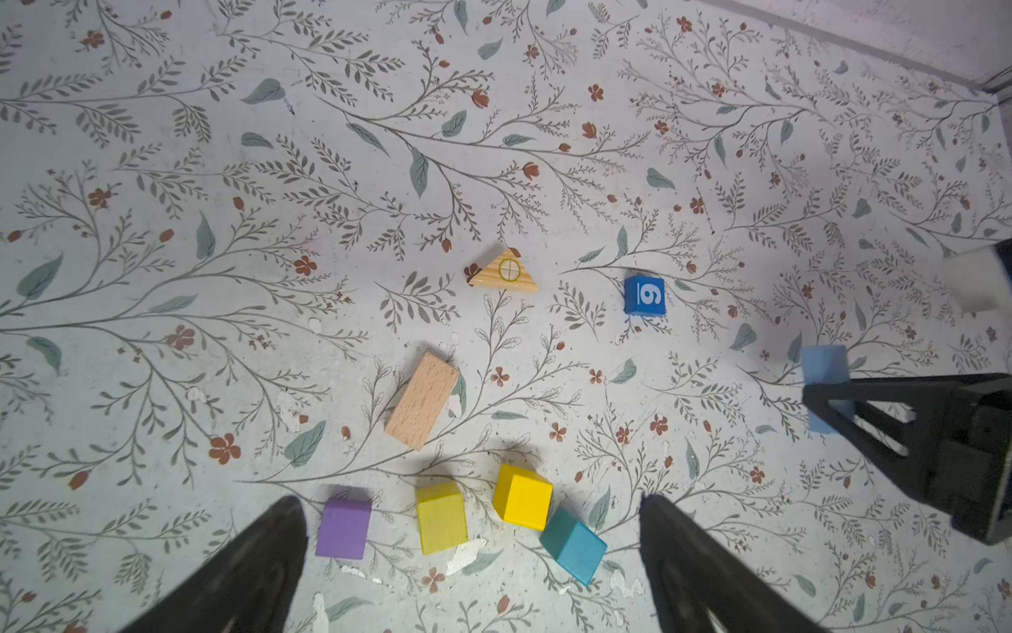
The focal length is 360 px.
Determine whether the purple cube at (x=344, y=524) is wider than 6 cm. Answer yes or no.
no
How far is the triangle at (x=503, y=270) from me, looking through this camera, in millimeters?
roughly 282 mm
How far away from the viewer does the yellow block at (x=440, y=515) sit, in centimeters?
roughly 23.2 cm
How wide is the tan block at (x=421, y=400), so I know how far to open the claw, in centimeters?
roughly 3.1 cm
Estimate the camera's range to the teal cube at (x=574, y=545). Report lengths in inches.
roughly 9.7 in
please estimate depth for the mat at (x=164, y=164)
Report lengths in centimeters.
roughly 25.7 cm
